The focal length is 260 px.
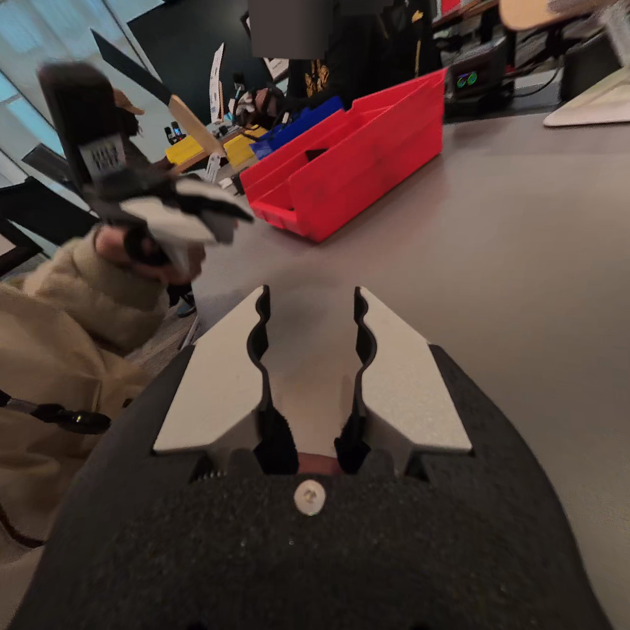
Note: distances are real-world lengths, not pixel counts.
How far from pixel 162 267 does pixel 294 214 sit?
0.184m

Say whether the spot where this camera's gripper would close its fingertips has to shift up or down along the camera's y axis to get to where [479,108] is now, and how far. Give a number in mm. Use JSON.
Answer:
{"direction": "up", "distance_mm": 350}

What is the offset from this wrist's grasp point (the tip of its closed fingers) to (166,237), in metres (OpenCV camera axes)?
(-0.121, -0.049, 0.065)

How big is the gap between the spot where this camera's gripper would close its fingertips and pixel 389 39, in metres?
1.568

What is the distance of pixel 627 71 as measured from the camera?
331 mm

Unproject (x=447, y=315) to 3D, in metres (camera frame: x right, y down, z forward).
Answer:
(0.108, 0.000, 0.215)

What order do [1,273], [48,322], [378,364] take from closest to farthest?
[378,364], [48,322], [1,273]

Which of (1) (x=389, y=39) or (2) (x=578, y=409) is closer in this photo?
(2) (x=578, y=409)

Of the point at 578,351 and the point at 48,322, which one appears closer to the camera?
the point at 578,351

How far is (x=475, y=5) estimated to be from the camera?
193.4 centimetres

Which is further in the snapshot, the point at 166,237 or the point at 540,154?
the point at 540,154

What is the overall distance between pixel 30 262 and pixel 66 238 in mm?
480

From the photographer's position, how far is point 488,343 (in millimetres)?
185

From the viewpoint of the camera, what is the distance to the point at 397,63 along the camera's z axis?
3.648ft

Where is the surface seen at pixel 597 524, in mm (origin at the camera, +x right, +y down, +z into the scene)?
(120, 89, 112)

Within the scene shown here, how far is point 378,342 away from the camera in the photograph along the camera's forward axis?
3.67 inches

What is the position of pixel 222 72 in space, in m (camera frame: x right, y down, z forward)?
(-1.043, -2.730, 2.973)

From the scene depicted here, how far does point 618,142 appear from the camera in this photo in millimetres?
273

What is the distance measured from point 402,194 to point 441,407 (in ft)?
1.294

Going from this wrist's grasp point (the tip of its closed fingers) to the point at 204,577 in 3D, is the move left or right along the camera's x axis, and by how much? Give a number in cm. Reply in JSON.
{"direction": "left", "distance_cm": 1.6}

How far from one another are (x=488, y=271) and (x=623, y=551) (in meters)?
0.182

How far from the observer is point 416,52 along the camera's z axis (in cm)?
111.4

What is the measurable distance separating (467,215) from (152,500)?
13.69 inches

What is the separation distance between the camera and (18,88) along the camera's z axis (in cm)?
336.4

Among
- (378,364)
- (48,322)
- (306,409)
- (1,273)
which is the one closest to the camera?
(378,364)

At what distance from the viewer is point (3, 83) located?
3302 mm

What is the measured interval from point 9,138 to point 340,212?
5607 mm
